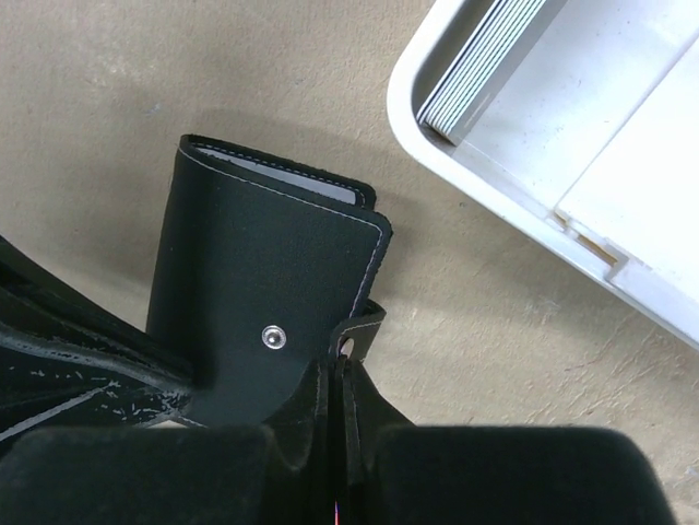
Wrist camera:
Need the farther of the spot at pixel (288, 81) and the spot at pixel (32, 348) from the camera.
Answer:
Of the spot at pixel (288, 81) and the spot at pixel (32, 348), the more distant from the viewpoint is the spot at pixel (288, 81).
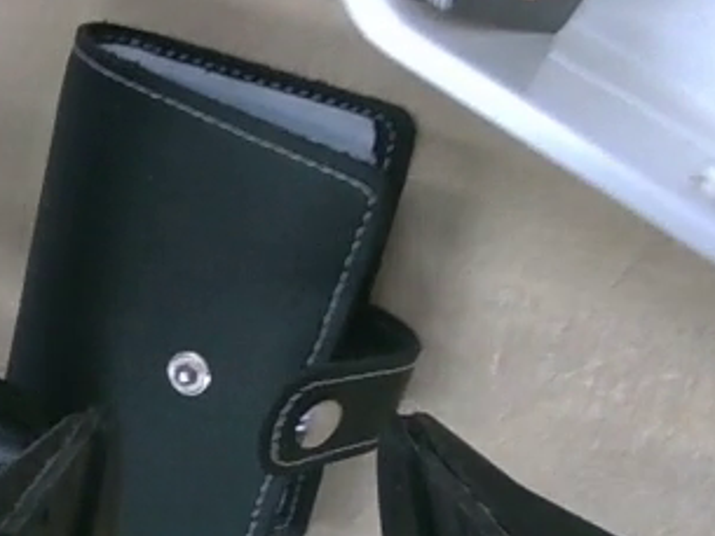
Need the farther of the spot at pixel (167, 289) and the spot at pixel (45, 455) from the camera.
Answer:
Of the spot at pixel (167, 289) and the spot at pixel (45, 455), the more distant from the viewpoint is the spot at pixel (167, 289).
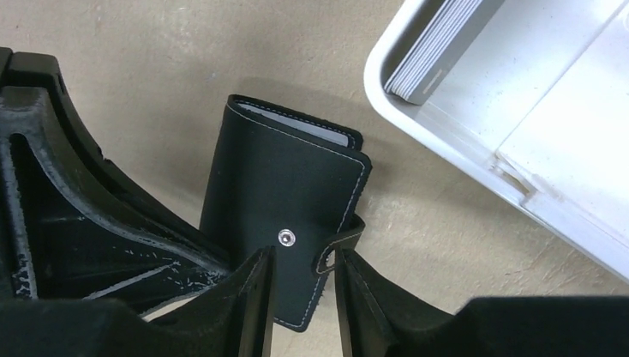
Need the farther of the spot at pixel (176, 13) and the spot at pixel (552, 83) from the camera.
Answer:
Of the spot at pixel (176, 13) and the spot at pixel (552, 83), the more distant from the viewpoint is the spot at pixel (176, 13).
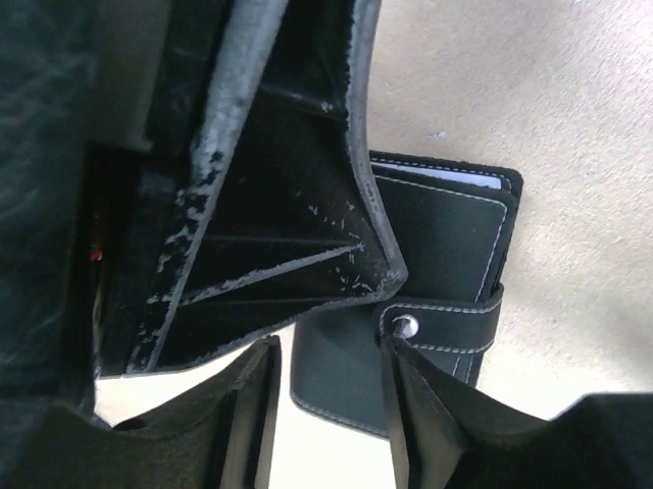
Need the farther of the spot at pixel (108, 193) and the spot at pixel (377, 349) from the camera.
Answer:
Of the spot at pixel (108, 193) and the spot at pixel (377, 349), the more distant from the viewpoint is the spot at pixel (377, 349).
